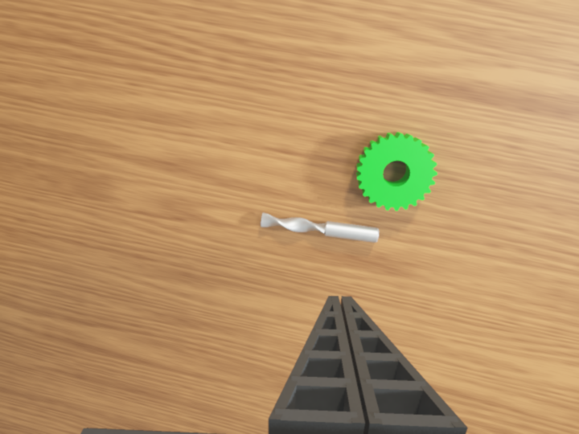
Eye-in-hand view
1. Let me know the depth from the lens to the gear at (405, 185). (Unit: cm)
20.8 centimetres.
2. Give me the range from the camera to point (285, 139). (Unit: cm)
22.4 centimetres.
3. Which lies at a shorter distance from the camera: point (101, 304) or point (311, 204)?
Point (311, 204).
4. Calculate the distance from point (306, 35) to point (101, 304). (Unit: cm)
23.8 centimetres.
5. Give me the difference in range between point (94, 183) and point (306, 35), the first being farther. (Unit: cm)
4.5 centimetres.
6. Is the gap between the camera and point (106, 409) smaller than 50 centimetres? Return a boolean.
True
